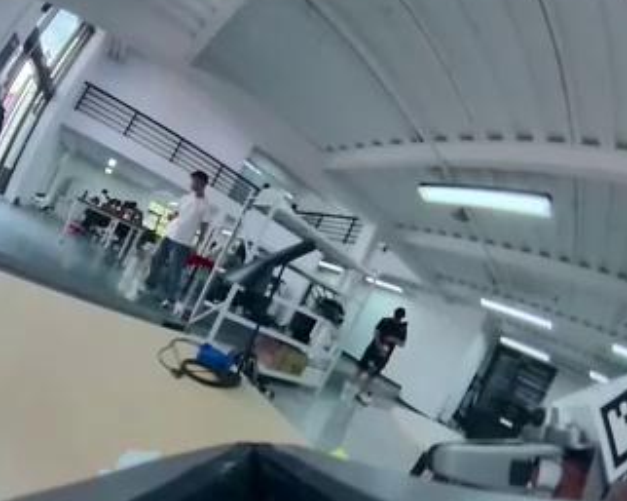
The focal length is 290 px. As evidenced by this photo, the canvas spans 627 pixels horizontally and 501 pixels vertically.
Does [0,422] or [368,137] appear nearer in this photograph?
[0,422]

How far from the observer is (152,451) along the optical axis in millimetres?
297

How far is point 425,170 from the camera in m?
2.742

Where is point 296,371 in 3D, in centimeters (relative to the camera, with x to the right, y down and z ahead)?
(-14.9, 131.3, 304.5)

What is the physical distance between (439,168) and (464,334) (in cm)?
263.7

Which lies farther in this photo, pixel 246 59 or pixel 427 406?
pixel 427 406

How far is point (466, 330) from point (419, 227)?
5.435ft

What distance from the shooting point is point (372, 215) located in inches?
152.32

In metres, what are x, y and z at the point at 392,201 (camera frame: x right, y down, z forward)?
(0.952, -0.592, 3.646)

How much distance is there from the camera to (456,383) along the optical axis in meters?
3.928

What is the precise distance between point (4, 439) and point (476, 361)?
4961mm

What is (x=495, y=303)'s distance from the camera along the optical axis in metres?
3.927

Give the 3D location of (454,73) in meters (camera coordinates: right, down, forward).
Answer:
(0.868, -1.066, 1.667)

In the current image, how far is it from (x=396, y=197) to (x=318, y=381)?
230.8cm

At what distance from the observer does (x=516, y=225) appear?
2.732 meters

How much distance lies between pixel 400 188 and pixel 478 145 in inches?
48.32

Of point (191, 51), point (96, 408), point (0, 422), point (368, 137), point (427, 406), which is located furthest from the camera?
point (427, 406)

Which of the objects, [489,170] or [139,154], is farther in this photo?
[139,154]

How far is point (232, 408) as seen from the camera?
56.8 centimetres

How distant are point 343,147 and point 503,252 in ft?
6.913

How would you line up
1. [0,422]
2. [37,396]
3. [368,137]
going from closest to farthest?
1. [0,422]
2. [37,396]
3. [368,137]

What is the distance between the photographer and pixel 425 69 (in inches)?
68.71

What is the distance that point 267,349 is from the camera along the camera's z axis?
2888 millimetres
